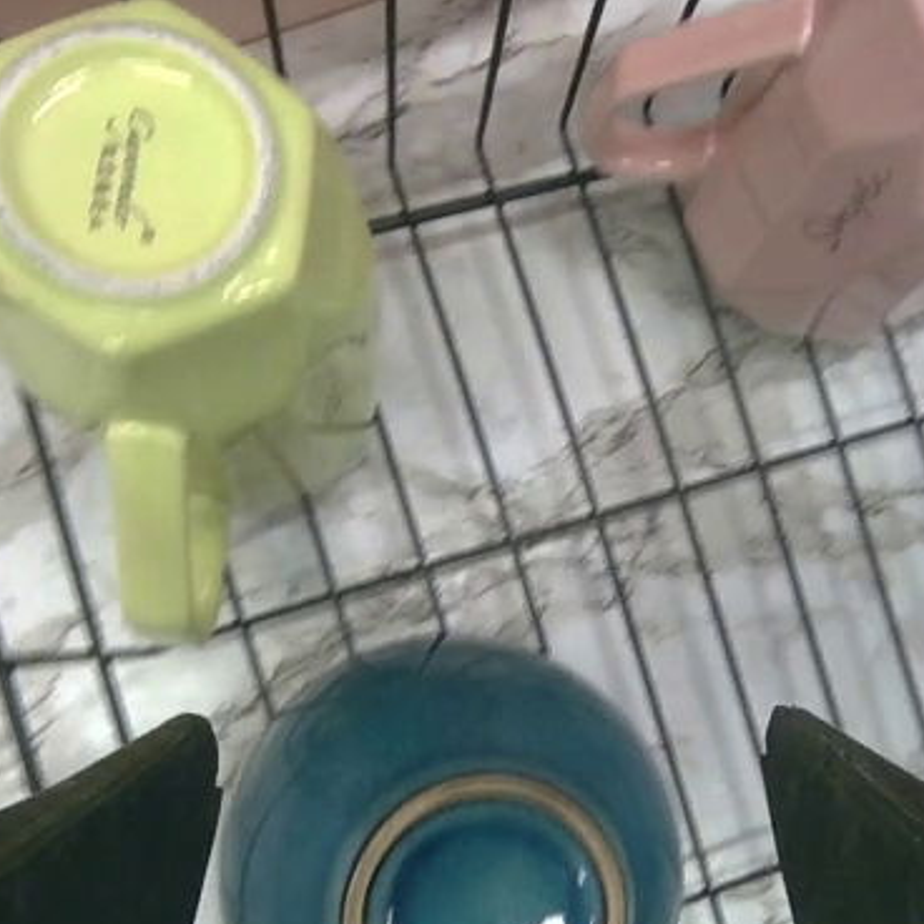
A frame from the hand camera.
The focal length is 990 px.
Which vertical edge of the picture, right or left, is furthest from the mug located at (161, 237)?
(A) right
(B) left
A
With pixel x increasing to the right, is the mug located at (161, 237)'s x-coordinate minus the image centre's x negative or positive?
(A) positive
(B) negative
B
